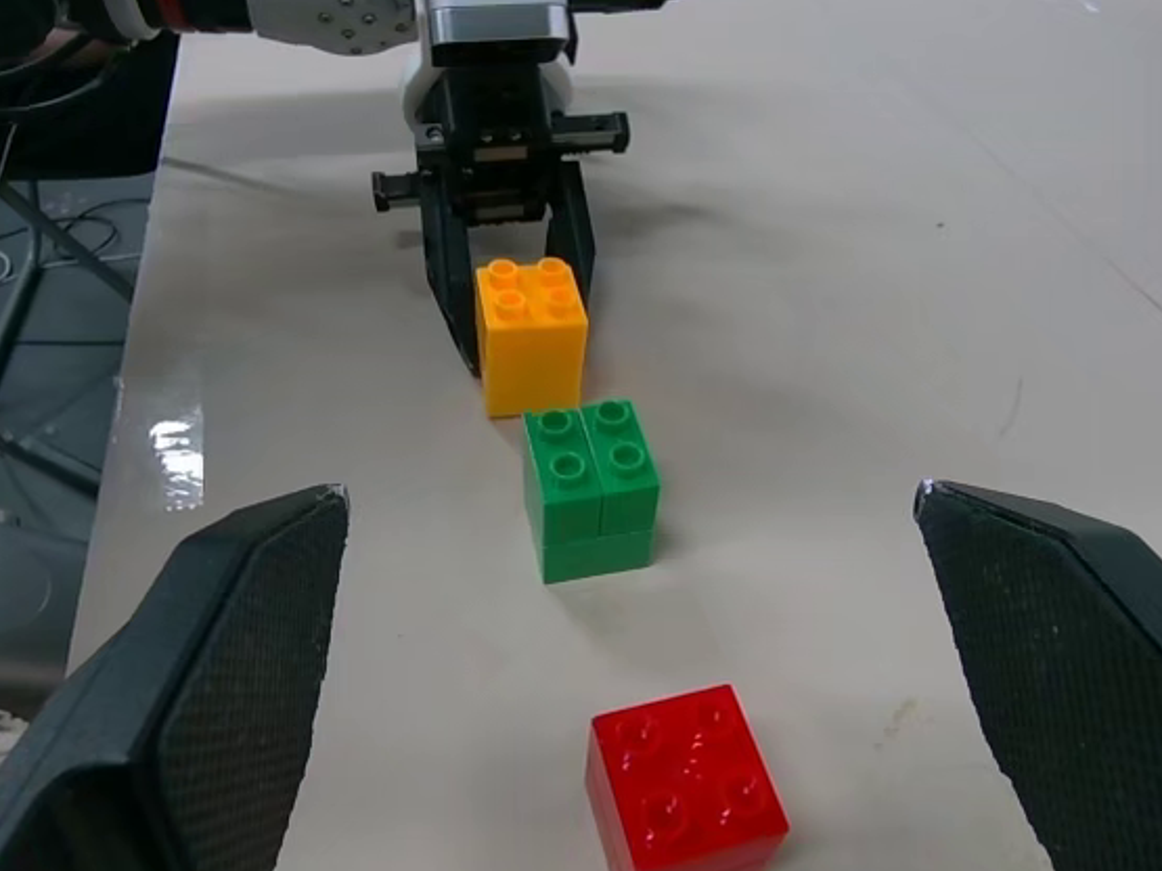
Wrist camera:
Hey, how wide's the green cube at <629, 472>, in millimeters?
14 mm

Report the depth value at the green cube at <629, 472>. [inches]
8.4 in

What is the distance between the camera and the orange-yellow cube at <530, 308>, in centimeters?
25.6 cm

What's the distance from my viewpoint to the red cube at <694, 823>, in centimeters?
15.9 cm

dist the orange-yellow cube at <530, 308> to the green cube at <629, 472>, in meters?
0.070 m

